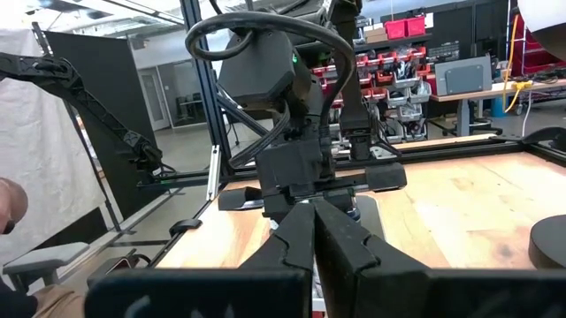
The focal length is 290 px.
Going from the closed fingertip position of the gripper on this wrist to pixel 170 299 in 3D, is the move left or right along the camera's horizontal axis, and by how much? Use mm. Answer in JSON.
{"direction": "left", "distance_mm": 25}

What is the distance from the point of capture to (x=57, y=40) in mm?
2048

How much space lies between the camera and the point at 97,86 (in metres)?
2.284

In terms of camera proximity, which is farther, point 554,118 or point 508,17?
point 508,17

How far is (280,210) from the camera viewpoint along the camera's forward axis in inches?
10.54

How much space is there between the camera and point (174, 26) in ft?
14.183

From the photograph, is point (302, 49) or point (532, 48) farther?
point (532, 48)

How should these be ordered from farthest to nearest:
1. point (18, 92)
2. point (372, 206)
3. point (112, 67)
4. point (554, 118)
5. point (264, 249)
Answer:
point (554, 118), point (112, 67), point (18, 92), point (372, 206), point (264, 249)

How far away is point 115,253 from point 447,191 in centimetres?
238.1

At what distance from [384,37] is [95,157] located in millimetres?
2462

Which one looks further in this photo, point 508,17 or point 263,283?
point 508,17

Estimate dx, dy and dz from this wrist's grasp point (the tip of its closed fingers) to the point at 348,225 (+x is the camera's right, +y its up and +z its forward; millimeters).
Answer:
(8, 0, -28)

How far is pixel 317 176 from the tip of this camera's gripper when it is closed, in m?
0.156

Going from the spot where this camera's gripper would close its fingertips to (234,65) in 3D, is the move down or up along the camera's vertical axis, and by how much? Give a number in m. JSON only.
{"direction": "up", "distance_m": 0.095}

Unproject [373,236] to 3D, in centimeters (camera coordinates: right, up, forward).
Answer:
(2.3, -2.0, 7.5)

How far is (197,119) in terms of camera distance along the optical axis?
4.674 metres

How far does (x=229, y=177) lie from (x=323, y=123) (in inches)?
20.67

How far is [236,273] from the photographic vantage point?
0.036 meters

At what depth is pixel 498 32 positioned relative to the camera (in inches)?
136.97

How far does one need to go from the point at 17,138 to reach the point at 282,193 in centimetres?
228.0

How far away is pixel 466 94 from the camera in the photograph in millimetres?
1940

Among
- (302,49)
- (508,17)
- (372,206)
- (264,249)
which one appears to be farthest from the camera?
(508,17)

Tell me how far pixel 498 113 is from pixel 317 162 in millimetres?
3819

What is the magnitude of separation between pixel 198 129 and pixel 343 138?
442.5 cm

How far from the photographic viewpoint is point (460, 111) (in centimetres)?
229.9

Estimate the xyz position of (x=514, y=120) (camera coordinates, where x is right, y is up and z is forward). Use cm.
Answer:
(246.6, 42.7, 304.2)

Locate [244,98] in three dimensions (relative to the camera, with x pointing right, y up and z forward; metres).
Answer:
(-0.031, 0.049, 0.228)
